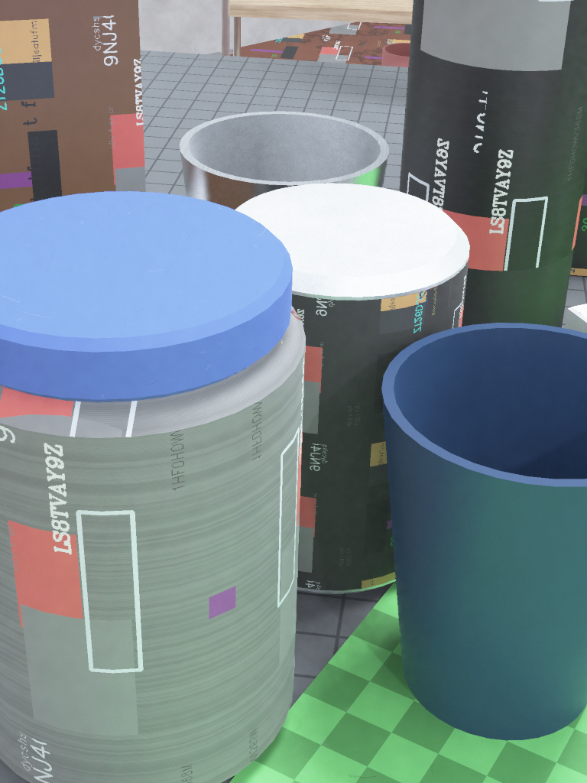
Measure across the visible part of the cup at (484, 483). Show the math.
True size ~ 11.3 cm
Edge pixels: (484, 323), (484, 736)
Apparent size = 736 - 323 = 413 px
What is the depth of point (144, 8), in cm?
304.3
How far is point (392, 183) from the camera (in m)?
0.68
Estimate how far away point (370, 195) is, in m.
0.38
